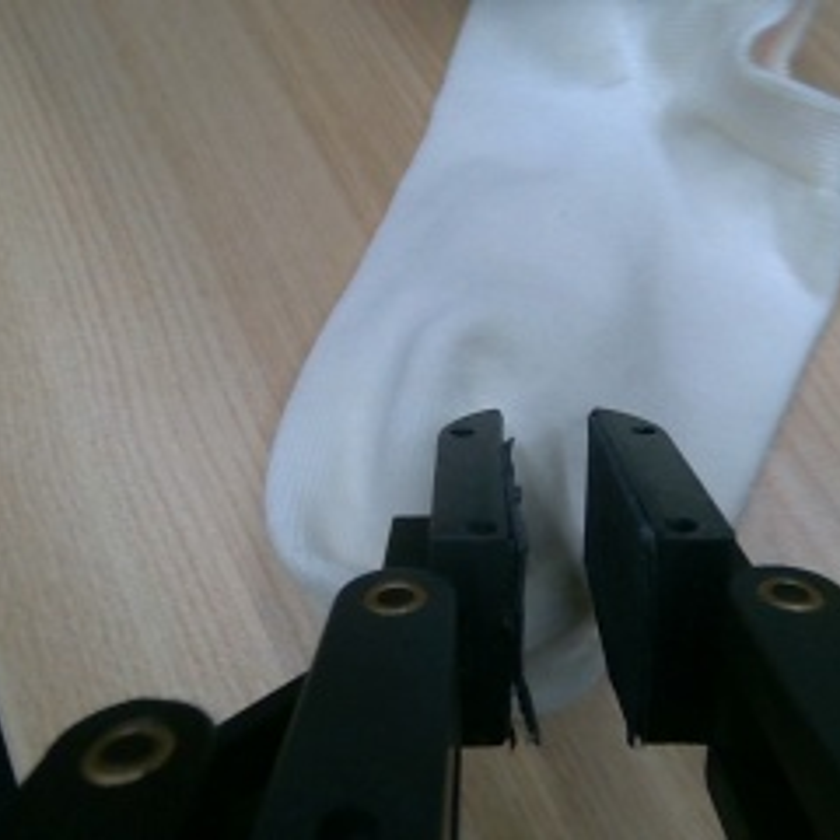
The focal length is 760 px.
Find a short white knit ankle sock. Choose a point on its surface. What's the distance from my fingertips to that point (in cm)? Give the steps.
Where the fingertips would meet: at (541, 464), depth ≈ 11.2 cm
Short white knit ankle sock: at (610, 253), depth ≈ 11.6 cm
Forward = object depth − fingertip depth = 11.6 − 11.2 = 0.4 cm
Right of the fingertips ≈ 1.1 cm
Down from the fingertips ≈ -3.2 cm
Straight-line distance = √(forward² + right² + down²) = √(0.4² + 1.1² + (-3.2)²) = 3.4 cm
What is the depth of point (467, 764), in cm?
10.5
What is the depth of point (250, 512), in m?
0.121
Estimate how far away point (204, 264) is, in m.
0.138
